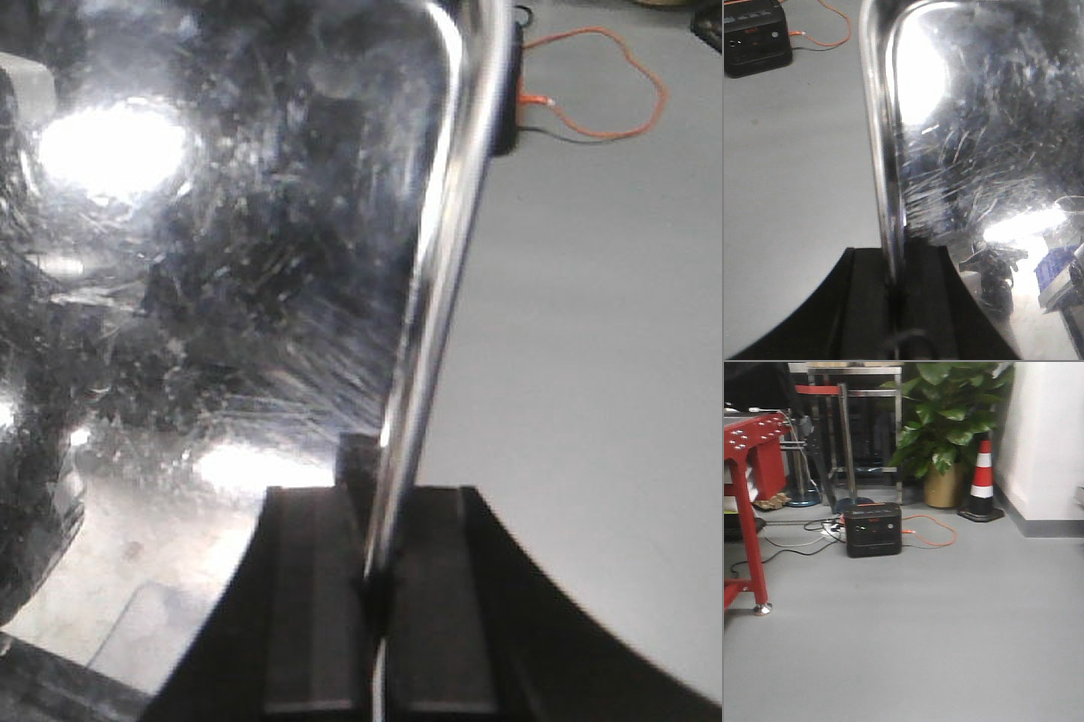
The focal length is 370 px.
How far away does the silver tray at <995, 150> sit from the point where this was shot? Measure in centimeters. Tell me briefly.
Answer:
From where the picture was taken, the silver tray at <995, 150> is about 15.1 cm away.
Which one is closer to the lens, point <949, 29> or point <768, 86>, in this image? Tell me briefly.
Answer:
In the comparison between point <949, 29> and point <768, 86>, the closer to the camera is point <949, 29>.
Distance from point <768, 86> to the silver tray at <995, 150>? Measure in centimeters. Tell me briefly.
Answer:
The vector from the silver tray at <995, 150> to point <768, 86> has a length of 169.8 cm.
Can you tell me which is farther away, point <1008, 144> or point <982, 326>? Tell me briefly.
Answer:
Of point <1008, 144> and point <982, 326>, the camera is farther from point <1008, 144>.
Estimate, in the real 3D scene, the distance from point <864, 37> to point <903, 144>. Measure in centimeters. Tell me briefly.
Answer:
Taking depth into account, point <864, 37> and point <903, 144> are 4.1 cm apart.
Estimate how far from the lens point <864, 37> is. Measure in centimeters. Tell me briefly.
Answer:
Point <864, 37> sits 12.4 cm from the camera.
Would you say point <1064, 220> or point <903, 144> is farther from the camera? Tell me briefly.
Answer:
Given point <1064, 220> and point <903, 144>, the farther one from the lens is point <1064, 220>.
Roughly how far is point <949, 29> from point <982, 326> in the actual scene? Measure in centimeters. Tell me briefly.
Answer:
From point <949, 29> to point <982, 326> it is 10.3 cm.
